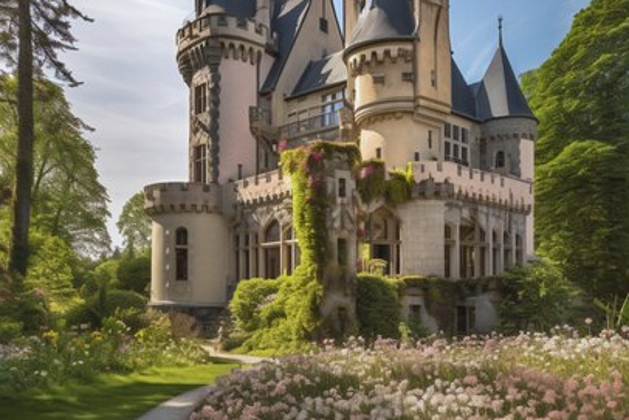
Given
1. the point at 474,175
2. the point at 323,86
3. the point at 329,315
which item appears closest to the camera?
the point at 329,315

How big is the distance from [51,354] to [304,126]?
69.7ft

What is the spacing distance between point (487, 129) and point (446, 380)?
993 inches

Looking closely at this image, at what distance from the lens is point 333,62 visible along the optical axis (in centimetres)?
3576

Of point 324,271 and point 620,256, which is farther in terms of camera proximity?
point 620,256

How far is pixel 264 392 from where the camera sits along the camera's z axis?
11.9 m

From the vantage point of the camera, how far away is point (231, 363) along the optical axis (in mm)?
22596

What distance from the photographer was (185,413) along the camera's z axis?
43.1 feet

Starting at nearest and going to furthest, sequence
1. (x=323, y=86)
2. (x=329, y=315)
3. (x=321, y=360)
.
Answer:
1. (x=321, y=360)
2. (x=329, y=315)
3. (x=323, y=86)

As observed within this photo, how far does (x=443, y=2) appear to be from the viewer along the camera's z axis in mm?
30247

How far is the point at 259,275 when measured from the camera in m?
33.2

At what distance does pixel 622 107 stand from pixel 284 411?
1191 inches

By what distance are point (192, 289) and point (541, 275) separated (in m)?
19.1

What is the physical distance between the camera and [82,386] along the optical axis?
626 inches

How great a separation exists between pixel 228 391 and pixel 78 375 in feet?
20.6

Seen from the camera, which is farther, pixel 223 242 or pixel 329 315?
pixel 223 242

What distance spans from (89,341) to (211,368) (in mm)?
4102

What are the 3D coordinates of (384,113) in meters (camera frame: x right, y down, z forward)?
(3.47, -4.72, 29.45)

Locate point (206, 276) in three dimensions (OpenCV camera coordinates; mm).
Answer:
(-6134, 3776, 35295)

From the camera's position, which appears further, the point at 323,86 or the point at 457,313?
the point at 323,86

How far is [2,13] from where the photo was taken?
90.8 ft

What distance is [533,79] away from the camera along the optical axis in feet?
140

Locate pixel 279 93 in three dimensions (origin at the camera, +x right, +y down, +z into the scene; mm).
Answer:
(-2127, -7164, 37121)
